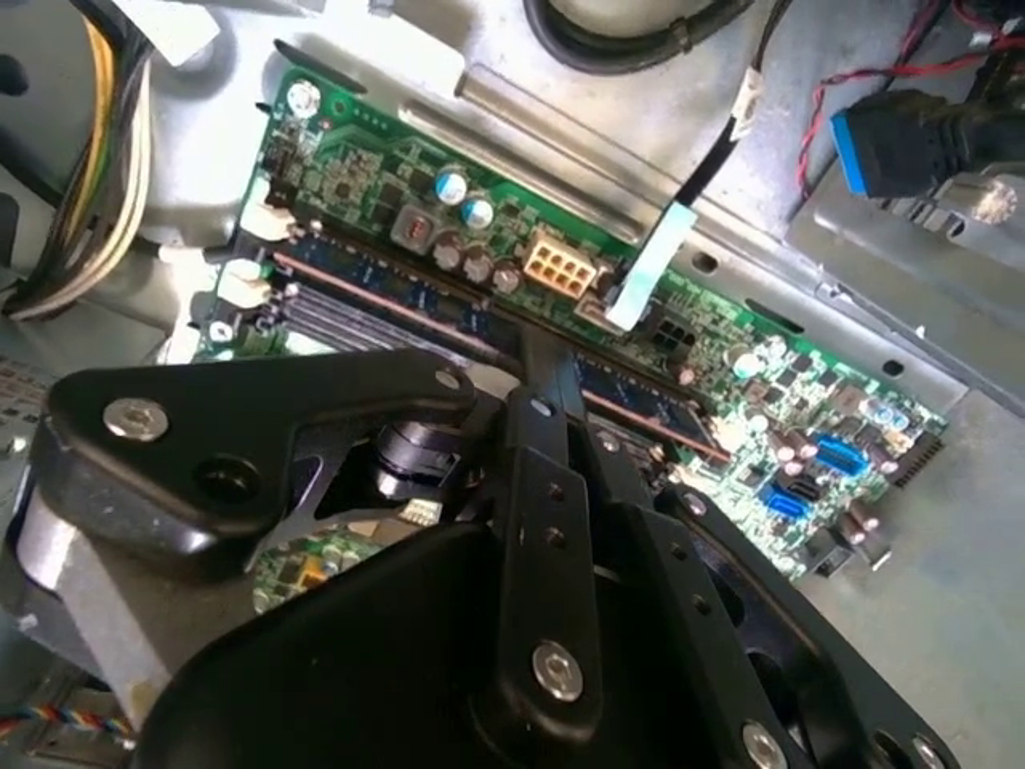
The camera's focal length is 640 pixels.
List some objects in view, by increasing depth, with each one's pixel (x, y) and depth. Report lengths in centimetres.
black cable: [580, 48]; 16.9 cm
yellow and black wire bundle: [98, 217]; 17.3 cm
black cable: [723, 149]; 17.6 cm
green circuit board: [718, 378]; 21.1 cm
multicolored twisted wire: [79, 720]; 22.0 cm
green circuit board: [295, 567]; 23.9 cm

